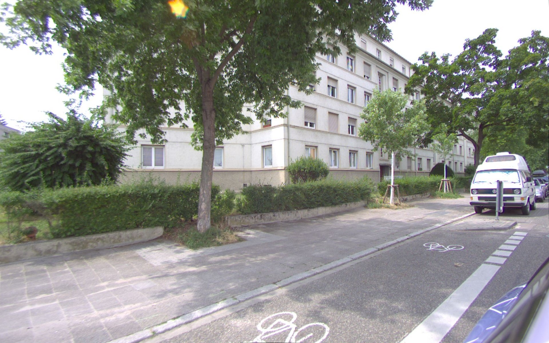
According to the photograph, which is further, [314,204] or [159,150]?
[159,150]

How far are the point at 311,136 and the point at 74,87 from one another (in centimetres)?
1858

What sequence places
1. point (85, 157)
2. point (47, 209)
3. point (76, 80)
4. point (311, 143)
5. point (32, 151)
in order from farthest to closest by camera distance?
point (311, 143)
point (85, 157)
point (32, 151)
point (47, 209)
point (76, 80)

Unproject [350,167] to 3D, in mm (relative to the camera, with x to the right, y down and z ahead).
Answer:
(7304, -24, 26102)

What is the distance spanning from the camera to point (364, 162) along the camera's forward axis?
28.0 metres

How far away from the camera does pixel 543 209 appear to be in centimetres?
1264

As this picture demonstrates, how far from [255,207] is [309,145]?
1422 centimetres

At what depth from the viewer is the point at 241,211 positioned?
9.03 m

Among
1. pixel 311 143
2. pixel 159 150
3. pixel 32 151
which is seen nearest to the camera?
pixel 32 151

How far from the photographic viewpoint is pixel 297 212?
34.7 feet

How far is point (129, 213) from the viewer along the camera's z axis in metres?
6.73

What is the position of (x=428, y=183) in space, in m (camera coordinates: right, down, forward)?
(10.99, 1.00, 19.82)

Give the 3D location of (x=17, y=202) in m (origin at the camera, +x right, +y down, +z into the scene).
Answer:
(-4.82, 0.63, 5.41)

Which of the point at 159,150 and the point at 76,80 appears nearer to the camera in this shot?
the point at 76,80

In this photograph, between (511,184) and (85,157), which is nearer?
(85,157)

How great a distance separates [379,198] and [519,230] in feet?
25.5

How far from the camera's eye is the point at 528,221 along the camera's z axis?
9.36 meters

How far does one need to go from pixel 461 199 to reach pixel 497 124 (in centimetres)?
842

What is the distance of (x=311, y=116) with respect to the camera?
23.0 m

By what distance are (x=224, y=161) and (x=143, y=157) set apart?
232 inches

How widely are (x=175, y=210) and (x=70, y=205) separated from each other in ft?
7.44

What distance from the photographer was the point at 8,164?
8352mm

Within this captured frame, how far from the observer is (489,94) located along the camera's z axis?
21939mm
